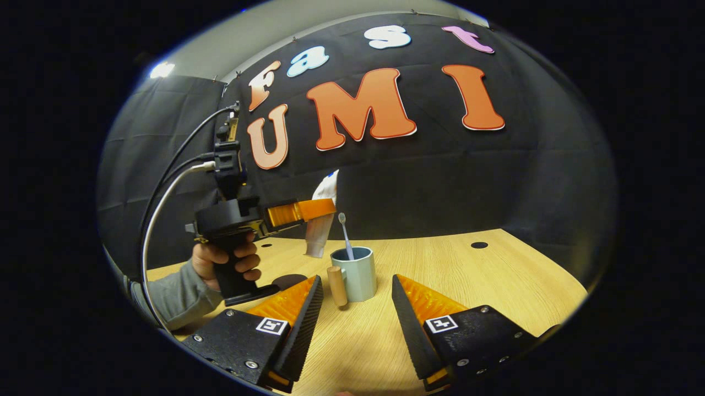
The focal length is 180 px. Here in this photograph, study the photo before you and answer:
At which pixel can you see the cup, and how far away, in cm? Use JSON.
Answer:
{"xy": [354, 274], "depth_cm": 27.4}

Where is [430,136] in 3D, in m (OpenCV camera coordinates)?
(0.244, -0.237, 0.481)

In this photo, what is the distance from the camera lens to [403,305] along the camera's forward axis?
102 mm

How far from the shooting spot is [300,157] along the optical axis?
67.2 centimetres

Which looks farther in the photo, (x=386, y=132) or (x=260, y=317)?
(x=386, y=132)

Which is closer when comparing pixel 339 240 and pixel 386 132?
pixel 386 132

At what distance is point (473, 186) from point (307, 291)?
22.72 inches

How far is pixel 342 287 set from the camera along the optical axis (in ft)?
0.808

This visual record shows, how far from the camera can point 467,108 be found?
0.392m

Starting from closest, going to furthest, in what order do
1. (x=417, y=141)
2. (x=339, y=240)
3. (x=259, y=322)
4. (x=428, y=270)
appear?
(x=259, y=322), (x=428, y=270), (x=417, y=141), (x=339, y=240)

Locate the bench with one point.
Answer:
(495,275)

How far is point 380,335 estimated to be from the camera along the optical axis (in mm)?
178

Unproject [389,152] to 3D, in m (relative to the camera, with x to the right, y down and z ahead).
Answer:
(0.117, -0.188, 0.549)

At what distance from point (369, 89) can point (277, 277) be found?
0.723m

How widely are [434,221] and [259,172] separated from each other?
81.7 centimetres

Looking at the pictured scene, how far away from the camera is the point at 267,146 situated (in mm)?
710

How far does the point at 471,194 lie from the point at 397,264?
1.157 feet

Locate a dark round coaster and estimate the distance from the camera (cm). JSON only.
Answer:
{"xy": [290, 281], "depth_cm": 38.1}

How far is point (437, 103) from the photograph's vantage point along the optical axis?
0.430m

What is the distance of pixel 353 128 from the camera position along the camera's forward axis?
0.558 metres
